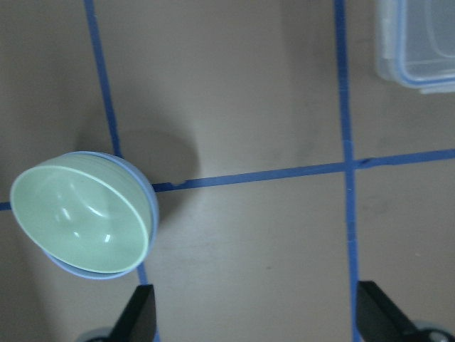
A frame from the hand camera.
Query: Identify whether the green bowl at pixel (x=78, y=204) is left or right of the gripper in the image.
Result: Left
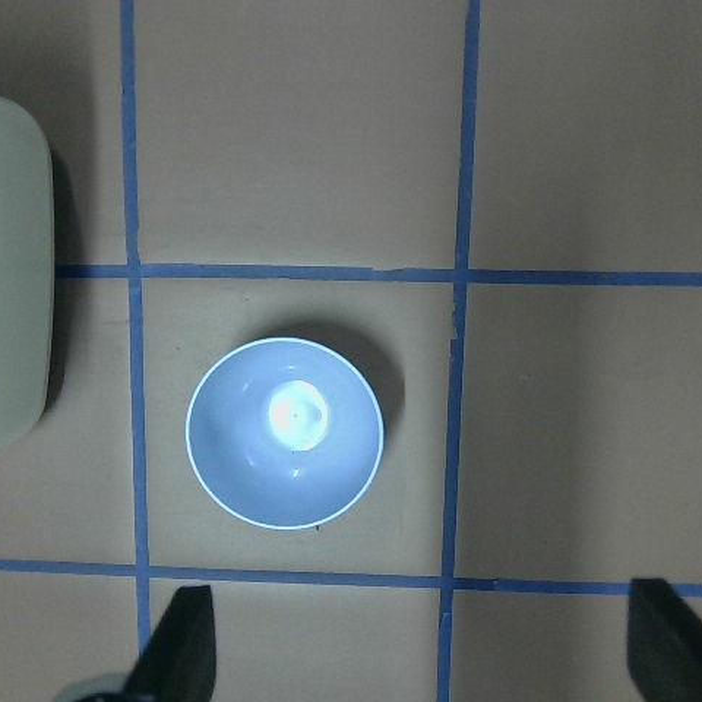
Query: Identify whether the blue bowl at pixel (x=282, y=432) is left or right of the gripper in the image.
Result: Left
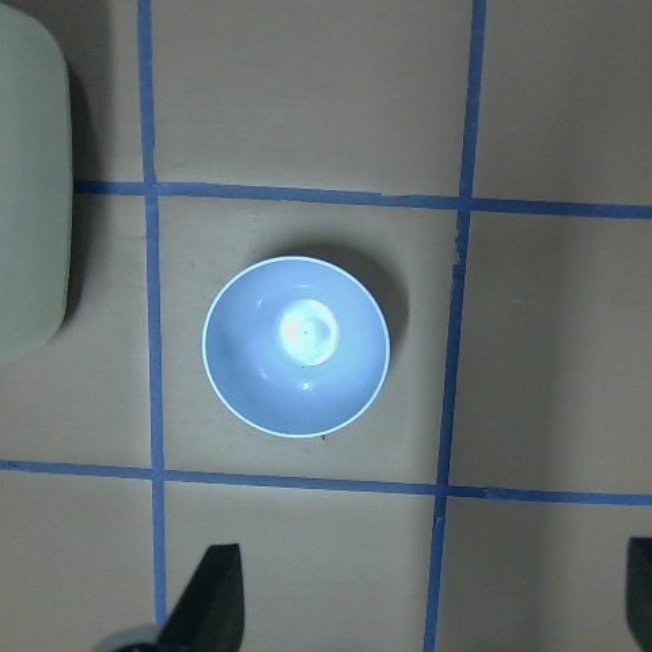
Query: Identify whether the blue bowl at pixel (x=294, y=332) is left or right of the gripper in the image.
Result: Left
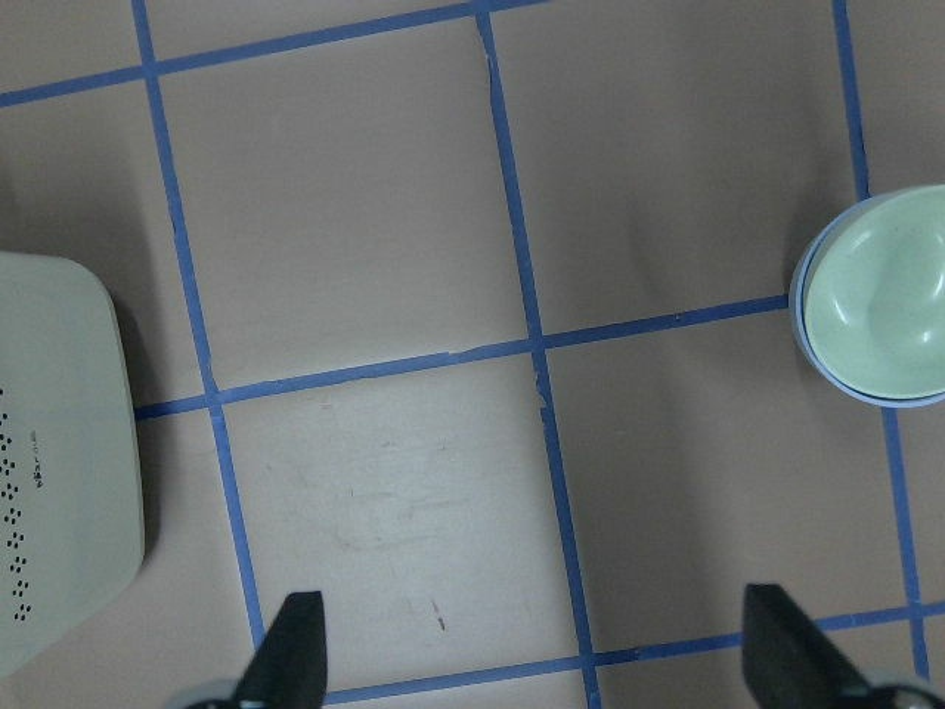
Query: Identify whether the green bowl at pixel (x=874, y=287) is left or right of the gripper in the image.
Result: Right
